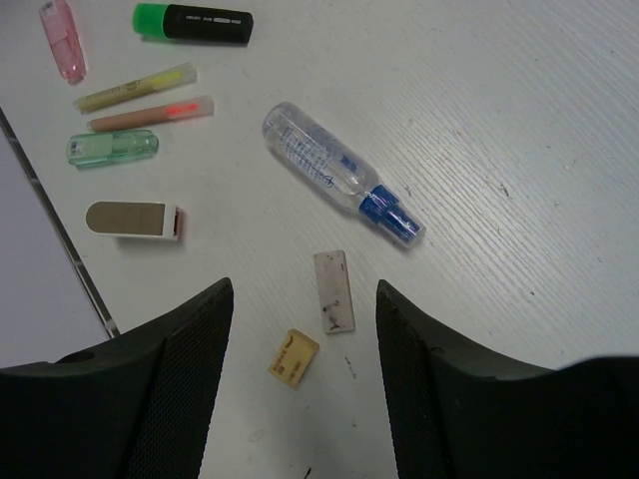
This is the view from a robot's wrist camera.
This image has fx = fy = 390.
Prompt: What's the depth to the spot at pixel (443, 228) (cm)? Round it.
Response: Close to 26 cm.

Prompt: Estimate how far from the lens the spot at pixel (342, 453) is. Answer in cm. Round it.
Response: 26 cm or so.

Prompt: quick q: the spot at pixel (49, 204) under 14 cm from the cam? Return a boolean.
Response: false

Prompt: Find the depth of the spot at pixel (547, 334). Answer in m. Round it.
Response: 0.24 m, roughly.

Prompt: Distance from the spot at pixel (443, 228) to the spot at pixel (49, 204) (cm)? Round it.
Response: Looks like 34 cm.

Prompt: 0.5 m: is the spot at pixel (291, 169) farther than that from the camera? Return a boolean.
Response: false

